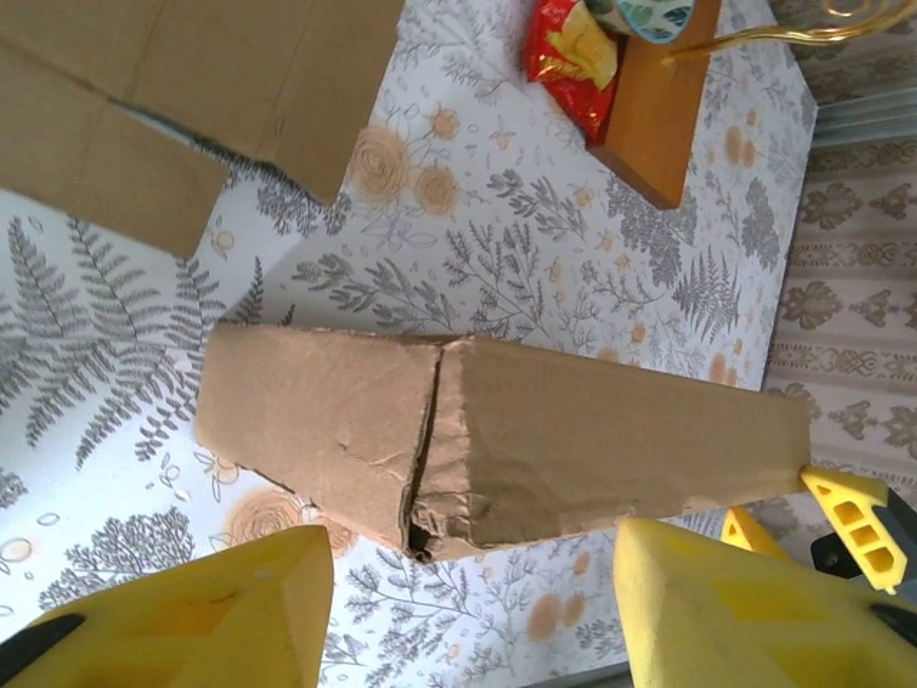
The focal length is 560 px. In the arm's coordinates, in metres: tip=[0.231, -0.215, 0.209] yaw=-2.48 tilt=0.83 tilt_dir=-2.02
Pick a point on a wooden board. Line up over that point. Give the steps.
Wooden board: pixel (648, 139)
Spot straight below the gripper: (146, 393)
Gap right in the picture ≈ 0.359 m
Gap up in the picture ≈ 0.153 m
Picture right, in the arm's axes = (cos(yaw), sin(yaw)) = (cos(-2.48), sin(-2.48)) = (-0.789, -0.614)
Picture up, in the arm's axes = (-sin(yaw), cos(yaw)) = (0.614, -0.789)
Move = gap right × picture right + gap up × picture up = 0.359 × (-0.789, -0.614) + 0.153 × (0.614, -0.789) = (-0.189, -0.341) m
Goal = tip + move = (0.231, -0.215) + (-0.189, -0.341) = (0.042, -0.556) m
Length of the move = √((-0.189)² + (-0.341)²) = 0.390 m
Already lined up (within 0.02 m)? 0.390 ≥ 0.02, so no
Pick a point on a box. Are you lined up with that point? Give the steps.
Box: pixel (275, 79)
Spot straight below the gripper: (146, 393)
Gap right in the picture ≈ 0.052 m
Gap up in the picture ≈ 0.130 m
Picture right, in the arm's axes = (cos(yaw), sin(yaw)) = (cos(-2.48), sin(-2.48)) = (-0.789, -0.614)
Picture up, in the arm's axes = (-sin(yaw), cos(yaw)) = (0.614, -0.789)
Move = gap right × picture right + gap up × picture up = 0.052 × (-0.789, -0.614) + 0.130 × (0.614, -0.789) = (0.039, -0.134) m
Goal = tip + move = (0.231, -0.215) + (0.039, -0.134) = (0.270, -0.349) m
Length of the move = √(0.039² + (-0.134)²) = 0.140 m
Lined up (within 0.02 m)? 0.140 ≥ 0.02, so no
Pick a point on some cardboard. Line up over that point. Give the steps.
Cardboard: pixel (447, 447)
Spot straight below the gripper: (146, 393)
Gap right in the picture ≈ 0.021 m
Gap up in the picture ≈ 0.007 m (measured in the arm's xy plane; from this camera angle, the point appears below the landing spot)
Picture right, in the arm's axes = (cos(yaw), sin(yaw)) = (cos(-2.48), sin(-2.48)) = (-0.789, -0.614)
Picture up, in the arm's axes = (-sin(yaw), cos(yaw)) = (0.614, -0.789)
Move = gap right × picture right + gap up × picture up = 0.021 × (-0.789, -0.614) + 0.007 × (0.614, -0.789) = (-0.012, -0.018) m
Goal = tip + move = (0.231, -0.215) + (-0.012, -0.018) = (0.219, -0.233) m
Length of the move = √((-0.012)² + (-0.018)²) = 0.022 m
Already lined up (within 0.02 m)? 0.022 ≥ 0.02, so no
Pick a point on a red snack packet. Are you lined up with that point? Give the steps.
Red snack packet: pixel (570, 65)
Spot straight below the gripper: (146, 393)
Gap right in the picture ≈ 0.249 m
Gap up in the picture ≈ 0.181 m
Picture right, in the arm's axes = (cos(yaw), sin(yaw)) = (cos(-2.48), sin(-2.48)) = (-0.789, -0.614)
Picture up, in the arm's axes = (-sin(yaw), cos(yaw)) = (0.614, -0.789)
Move = gap right × picture right + gap up × picture up = 0.249 × (-0.789, -0.614) + 0.181 × (0.614, -0.789) = (-0.085, -0.296) m
Goal = tip + move = (0.231, -0.215) + (-0.085, -0.296) = (0.146, -0.511) m
Length of the move = √((-0.085)² + (-0.296)²) = 0.308 m
Lined up (within 0.02 m)? 0.308 ≥ 0.02, so no
